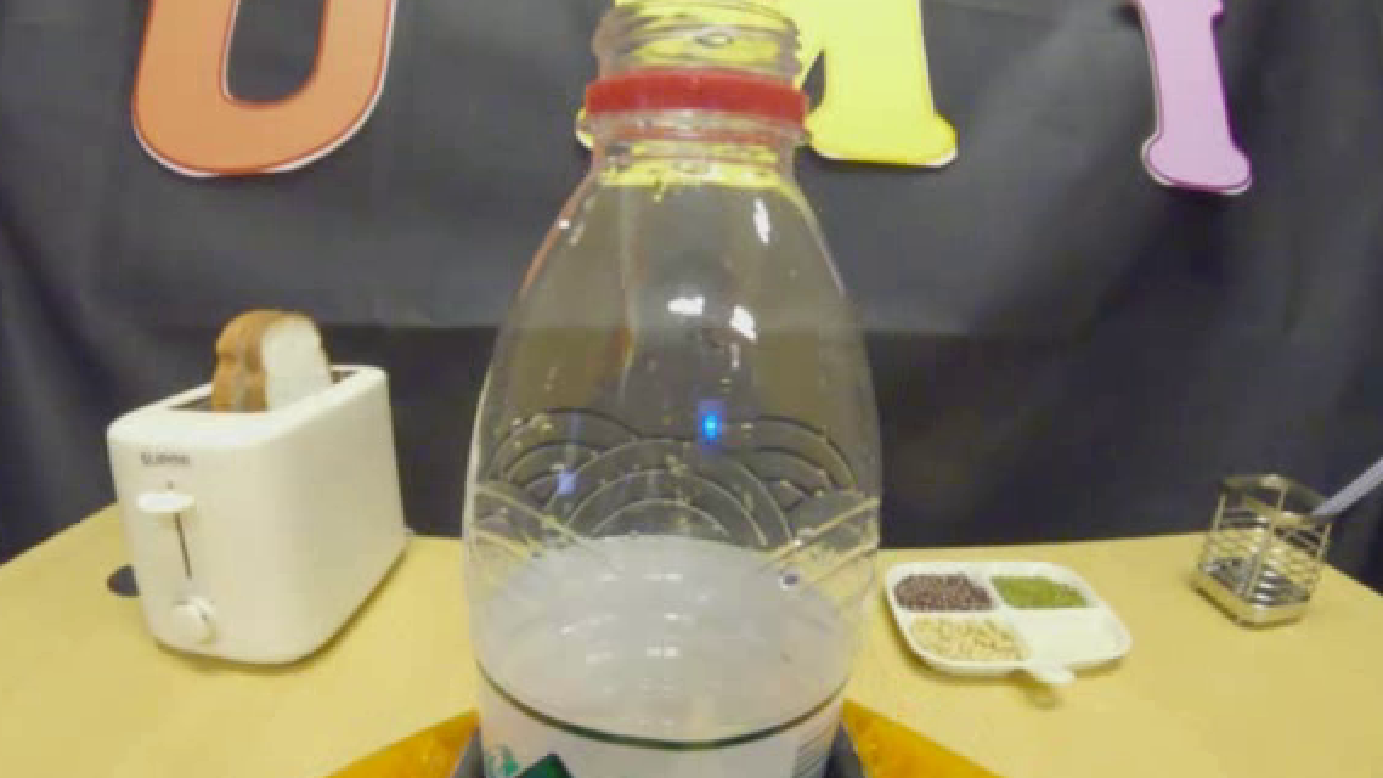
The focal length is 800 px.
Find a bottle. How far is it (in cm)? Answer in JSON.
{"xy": [674, 523], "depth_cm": 9.0}
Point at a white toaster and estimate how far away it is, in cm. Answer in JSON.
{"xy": [251, 487], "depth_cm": 38.2}
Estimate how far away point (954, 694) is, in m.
0.400
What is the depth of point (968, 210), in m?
0.656
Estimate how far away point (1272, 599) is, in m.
0.427
